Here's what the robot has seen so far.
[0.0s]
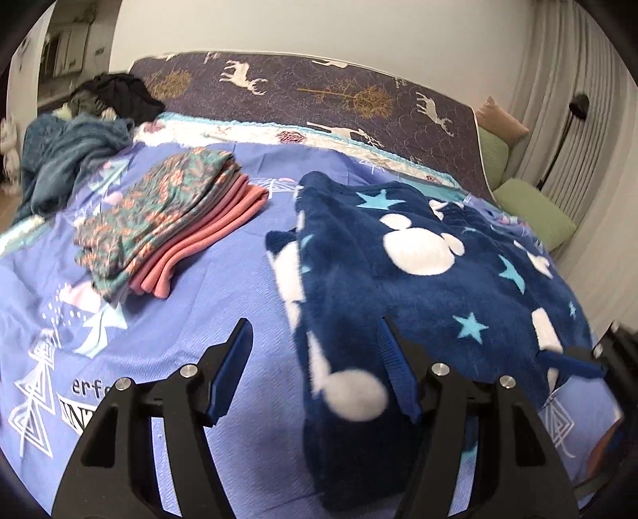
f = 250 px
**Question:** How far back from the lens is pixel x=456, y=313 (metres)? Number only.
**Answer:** 0.140

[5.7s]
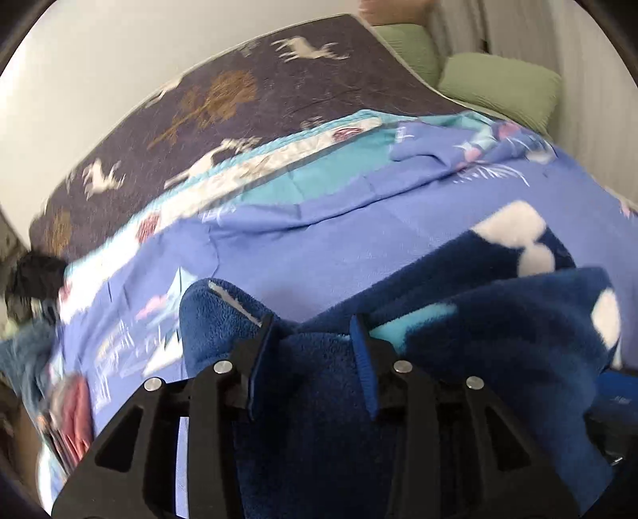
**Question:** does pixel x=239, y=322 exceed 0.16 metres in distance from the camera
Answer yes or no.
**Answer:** no

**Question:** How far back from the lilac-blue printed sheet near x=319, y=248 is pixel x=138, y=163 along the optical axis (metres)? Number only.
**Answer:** 0.424

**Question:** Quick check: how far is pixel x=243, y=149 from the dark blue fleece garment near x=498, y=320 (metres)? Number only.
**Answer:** 0.682

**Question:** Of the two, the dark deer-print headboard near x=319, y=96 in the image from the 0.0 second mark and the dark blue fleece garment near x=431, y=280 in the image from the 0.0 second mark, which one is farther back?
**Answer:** dark deer-print headboard

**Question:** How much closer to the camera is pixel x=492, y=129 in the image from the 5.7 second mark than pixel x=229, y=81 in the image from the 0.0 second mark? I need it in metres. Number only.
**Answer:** 0.586

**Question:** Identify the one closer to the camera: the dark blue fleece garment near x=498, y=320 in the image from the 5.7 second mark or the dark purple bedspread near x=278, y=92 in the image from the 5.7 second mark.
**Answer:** dark blue fleece garment

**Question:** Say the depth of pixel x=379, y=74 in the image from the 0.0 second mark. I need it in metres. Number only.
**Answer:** 0.976

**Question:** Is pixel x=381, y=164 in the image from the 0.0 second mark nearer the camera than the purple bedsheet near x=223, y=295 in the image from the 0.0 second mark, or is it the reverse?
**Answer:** purple bedsheet near x=223, y=295 in the image from the 0.0 second mark

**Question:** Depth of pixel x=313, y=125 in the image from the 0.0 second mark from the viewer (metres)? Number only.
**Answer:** 0.826

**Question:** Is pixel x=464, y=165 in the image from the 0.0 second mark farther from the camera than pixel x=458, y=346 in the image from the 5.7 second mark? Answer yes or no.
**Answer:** yes

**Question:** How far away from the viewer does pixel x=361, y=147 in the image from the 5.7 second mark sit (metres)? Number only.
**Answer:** 0.513

